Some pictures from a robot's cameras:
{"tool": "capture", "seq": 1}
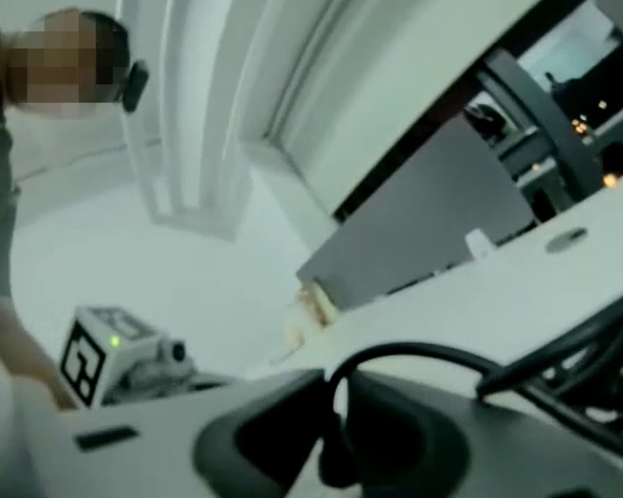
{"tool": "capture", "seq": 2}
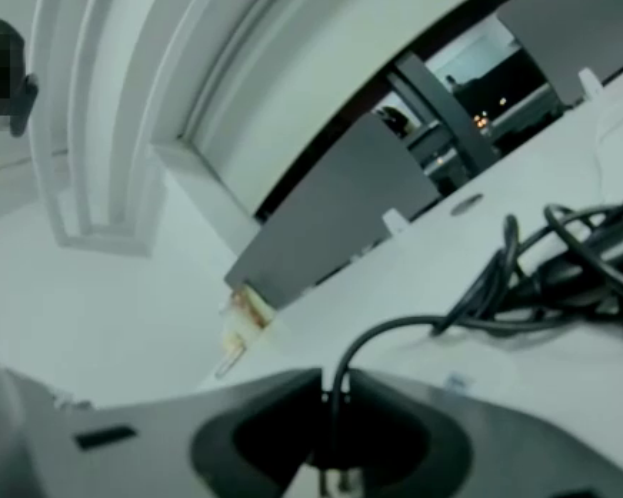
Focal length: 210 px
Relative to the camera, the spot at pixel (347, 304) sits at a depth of 36.4cm.
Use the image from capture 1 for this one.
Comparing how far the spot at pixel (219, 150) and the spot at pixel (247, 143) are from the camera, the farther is the spot at pixel (219, 150).
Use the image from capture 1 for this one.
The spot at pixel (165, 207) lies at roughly 165.5cm from the camera.
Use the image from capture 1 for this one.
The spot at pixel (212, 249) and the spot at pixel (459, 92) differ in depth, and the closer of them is the spot at pixel (459, 92).
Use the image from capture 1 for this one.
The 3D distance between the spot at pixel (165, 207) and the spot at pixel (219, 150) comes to 77.5cm.
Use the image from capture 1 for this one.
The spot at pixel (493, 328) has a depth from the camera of 16.8cm.
